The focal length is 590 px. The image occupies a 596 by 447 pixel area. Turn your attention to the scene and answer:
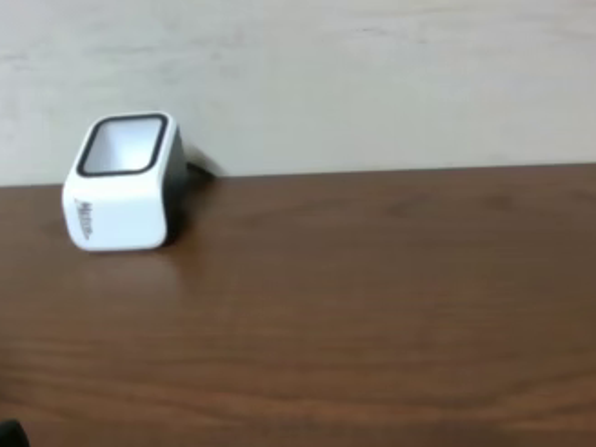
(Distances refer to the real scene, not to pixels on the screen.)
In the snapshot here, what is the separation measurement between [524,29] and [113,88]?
39.7 cm

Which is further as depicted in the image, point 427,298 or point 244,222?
point 244,222

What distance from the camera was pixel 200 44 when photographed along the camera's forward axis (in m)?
0.573

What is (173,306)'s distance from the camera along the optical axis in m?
0.437

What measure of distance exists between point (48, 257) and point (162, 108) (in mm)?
187

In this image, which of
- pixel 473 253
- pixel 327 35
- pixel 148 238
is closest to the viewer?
pixel 473 253

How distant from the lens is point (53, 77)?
608 millimetres

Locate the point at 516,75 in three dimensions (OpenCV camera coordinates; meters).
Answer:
(0.203, -0.137, 0.545)

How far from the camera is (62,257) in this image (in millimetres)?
522

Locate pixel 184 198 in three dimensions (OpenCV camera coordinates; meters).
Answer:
(-0.113, -0.024, 0.600)

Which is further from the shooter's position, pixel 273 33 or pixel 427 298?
pixel 273 33

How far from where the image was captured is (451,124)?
574mm

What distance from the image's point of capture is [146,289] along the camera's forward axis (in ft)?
1.507

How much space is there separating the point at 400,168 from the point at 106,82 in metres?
0.308

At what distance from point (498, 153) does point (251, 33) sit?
0.266 metres

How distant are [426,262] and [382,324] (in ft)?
0.270

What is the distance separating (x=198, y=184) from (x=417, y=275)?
0.936ft

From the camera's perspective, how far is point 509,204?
0.520 m

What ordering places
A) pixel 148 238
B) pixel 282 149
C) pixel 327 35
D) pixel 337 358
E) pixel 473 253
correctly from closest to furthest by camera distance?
pixel 337 358
pixel 473 253
pixel 148 238
pixel 327 35
pixel 282 149

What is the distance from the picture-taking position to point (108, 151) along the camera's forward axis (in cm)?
52.6

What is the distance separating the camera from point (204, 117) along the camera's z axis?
0.607 meters

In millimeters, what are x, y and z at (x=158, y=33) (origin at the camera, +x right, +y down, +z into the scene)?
(-131, -180, 574)

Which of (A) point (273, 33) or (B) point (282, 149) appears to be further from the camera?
(B) point (282, 149)
